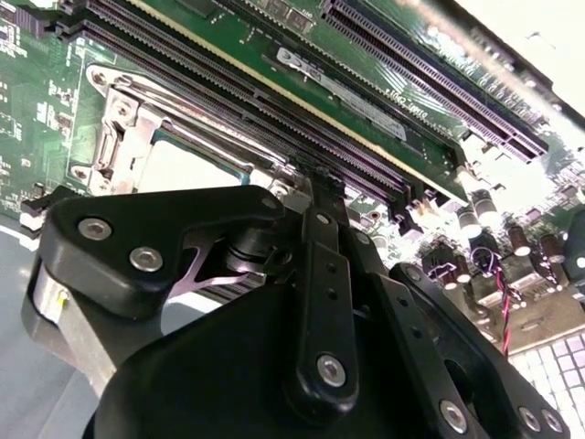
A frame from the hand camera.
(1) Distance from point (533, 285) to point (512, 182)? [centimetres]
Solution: around 5.3cm
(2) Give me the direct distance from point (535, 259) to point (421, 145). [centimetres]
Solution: around 8.9cm
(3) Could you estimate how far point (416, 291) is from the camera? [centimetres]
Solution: around 11.0cm
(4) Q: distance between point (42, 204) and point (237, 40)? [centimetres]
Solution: around 13.6cm
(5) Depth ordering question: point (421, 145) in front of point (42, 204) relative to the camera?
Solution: yep
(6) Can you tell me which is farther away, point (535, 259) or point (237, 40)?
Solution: point (535, 259)
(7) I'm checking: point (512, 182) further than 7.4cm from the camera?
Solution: yep
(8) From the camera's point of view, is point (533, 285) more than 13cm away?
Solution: yep
